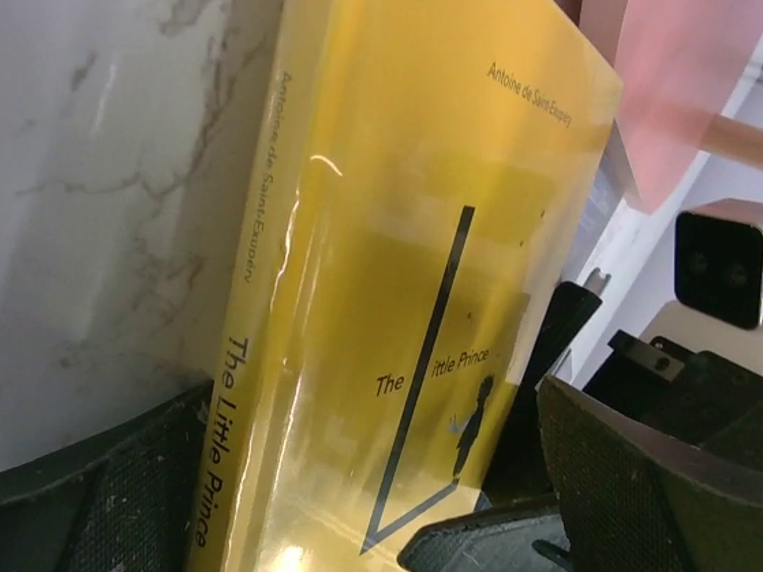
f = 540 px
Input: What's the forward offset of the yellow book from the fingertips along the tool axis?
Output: Approximately 2.4 centimeters
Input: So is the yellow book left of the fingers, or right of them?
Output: Right
